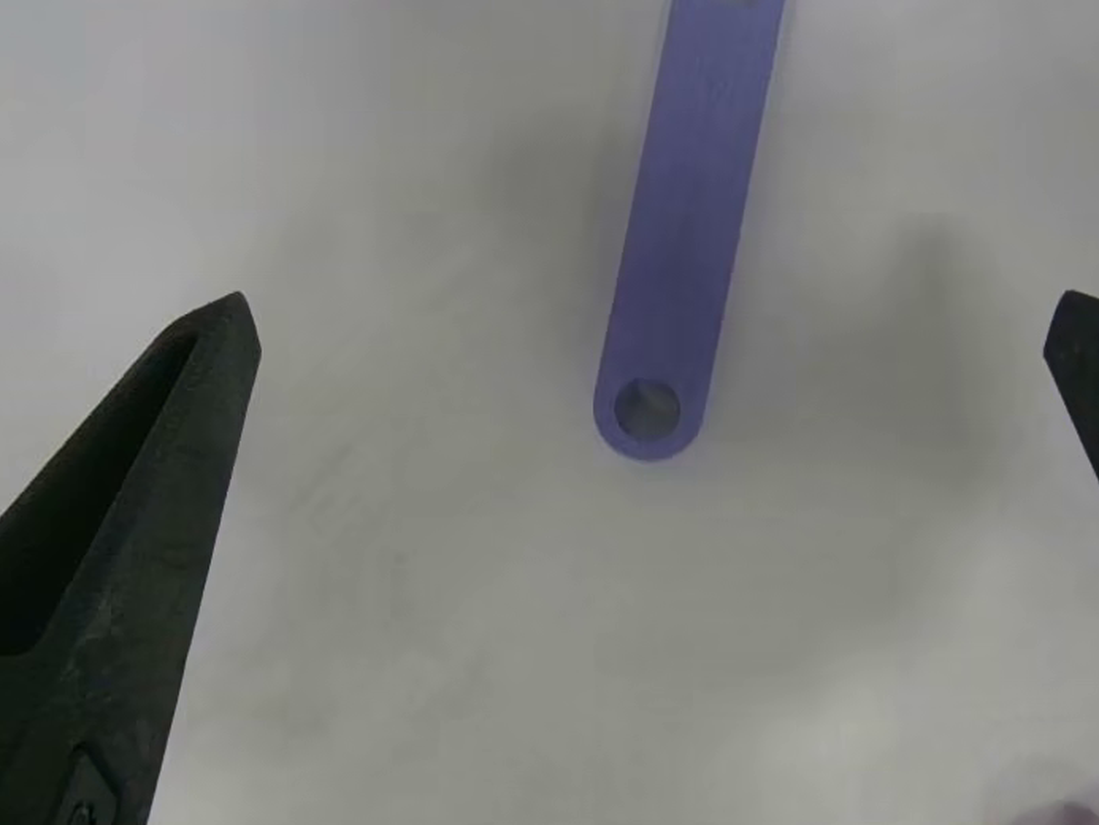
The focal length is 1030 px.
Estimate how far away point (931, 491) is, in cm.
16.7
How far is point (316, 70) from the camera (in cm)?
17.5
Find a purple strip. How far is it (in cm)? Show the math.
Pixel: (716, 62)
Endpoints: (637, 181), (744, 202)
Apparent size = sqrt((744 - 637)**2 + (202 - 181)**2) = 109 px
Physical size ~ 1.7 cm
Distance = focal length * physical size / apparent size = 1030 * 1.7 / 109 = 16.1 cm
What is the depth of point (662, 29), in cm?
17.2
